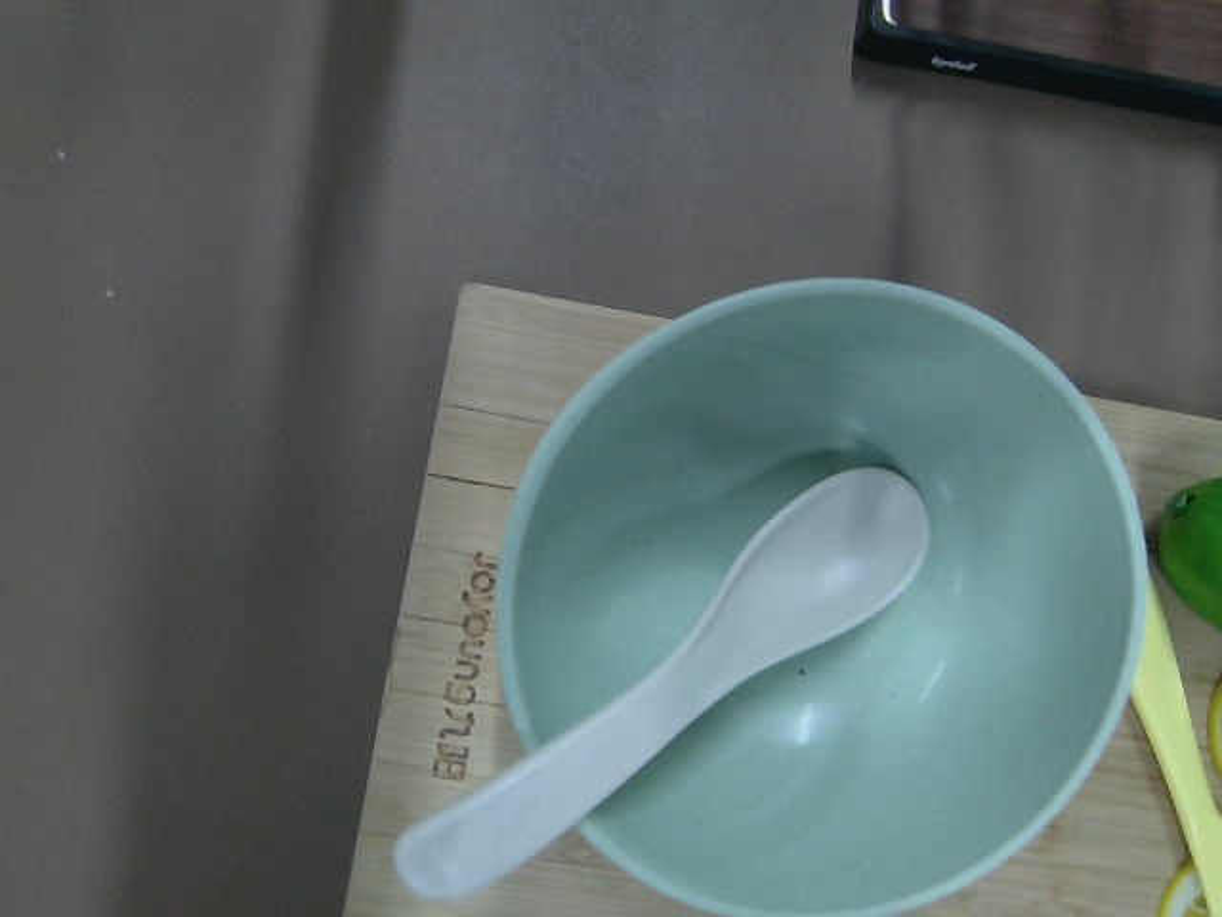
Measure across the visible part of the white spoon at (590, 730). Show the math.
Physical size ≈ 14.7 cm
Edges: (397, 869), (919, 496)
Apparent size = √((919 - 397)² + (869 - 496)²) = 642 px
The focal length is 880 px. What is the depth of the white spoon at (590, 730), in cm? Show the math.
Depth = focal length × physical size / apparent size = 880 × 14.7 / 642 = 20.1 cm
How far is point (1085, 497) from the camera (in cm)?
18.8
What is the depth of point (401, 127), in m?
0.300
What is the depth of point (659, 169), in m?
0.305
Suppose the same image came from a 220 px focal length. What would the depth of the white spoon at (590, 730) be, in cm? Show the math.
Depth = focal length × physical size / apparent size = 220 × 14.7 / 642 = 5.0 cm
